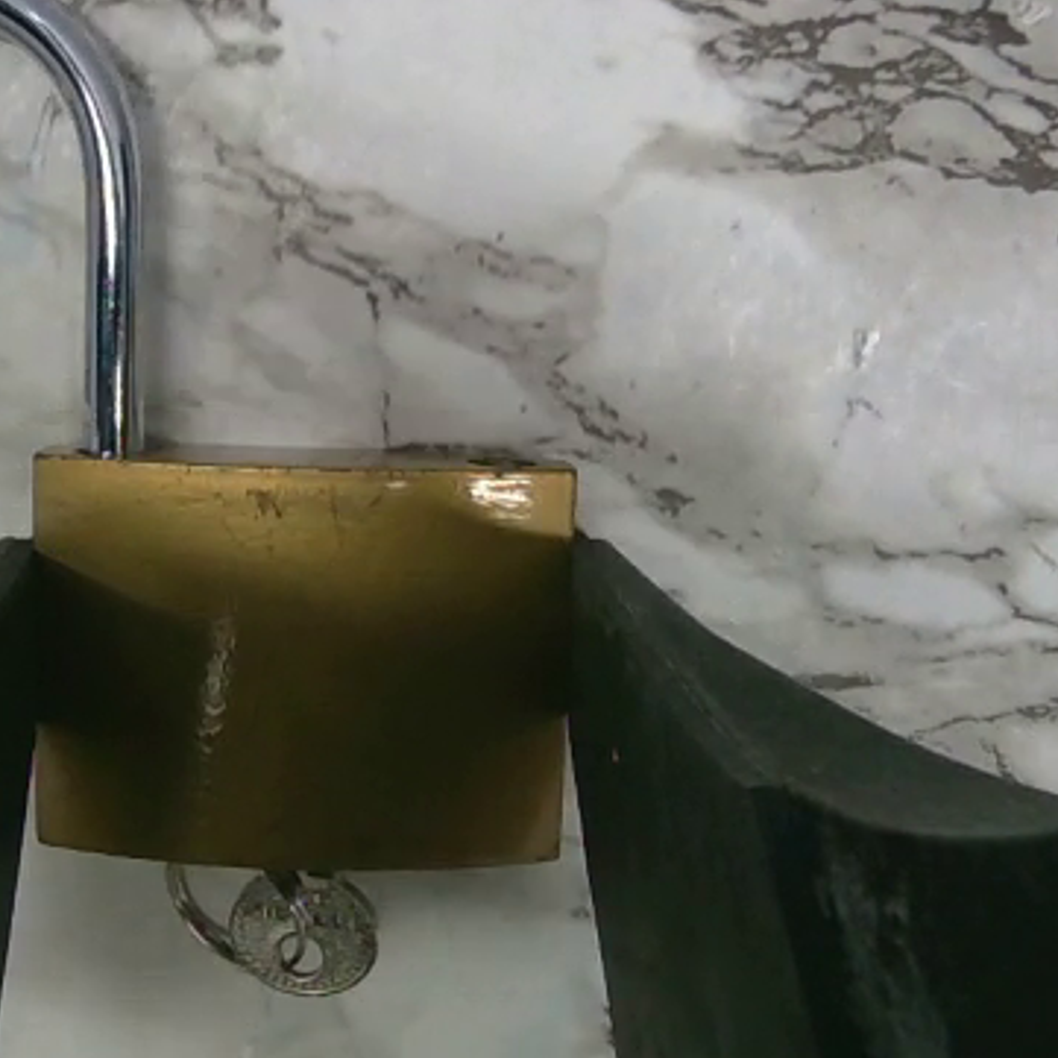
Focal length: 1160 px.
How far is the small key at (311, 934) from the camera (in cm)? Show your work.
Actual size ≈ 2.0 cm
Edges: (230, 934), (376, 934)
Size in the image = 376 - 230 = 146 px
Distance = focal length * actual size / size in the image = 1160 * 2.0 / 146 = 15.9 cm
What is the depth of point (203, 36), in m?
0.146
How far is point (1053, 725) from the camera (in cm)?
15.3
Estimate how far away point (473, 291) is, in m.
0.149
